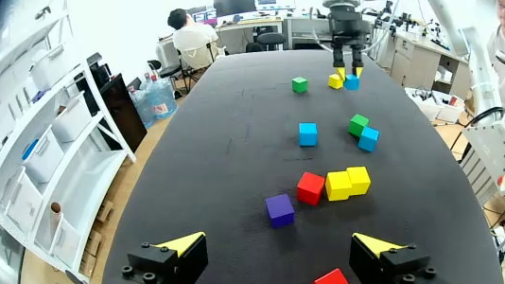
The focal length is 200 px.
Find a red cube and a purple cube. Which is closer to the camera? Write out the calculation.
Red cube: pixel (311, 183), depth ~ 27.0 cm
Purple cube: pixel (280, 208), depth ~ 24.5 cm
Depths: 24.5 < 27.0
Answer: purple cube
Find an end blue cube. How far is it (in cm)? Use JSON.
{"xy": [351, 83], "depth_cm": 43.8}
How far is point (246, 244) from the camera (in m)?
0.243
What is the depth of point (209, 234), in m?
0.254
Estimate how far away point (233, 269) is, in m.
0.220
